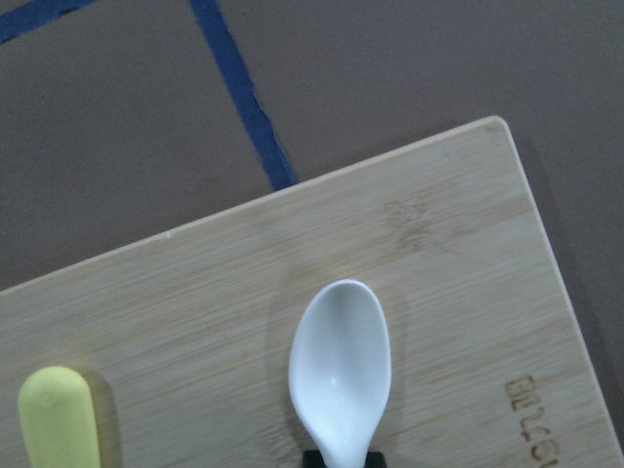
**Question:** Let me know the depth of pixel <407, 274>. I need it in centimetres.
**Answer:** 15.2cm.

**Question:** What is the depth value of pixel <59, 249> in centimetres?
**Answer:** 16.5cm.

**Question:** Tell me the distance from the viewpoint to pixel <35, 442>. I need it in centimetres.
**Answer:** 14.6cm.

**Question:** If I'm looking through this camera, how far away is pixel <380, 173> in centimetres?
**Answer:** 15.2cm.

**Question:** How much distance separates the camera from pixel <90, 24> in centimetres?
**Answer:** 16.6cm.

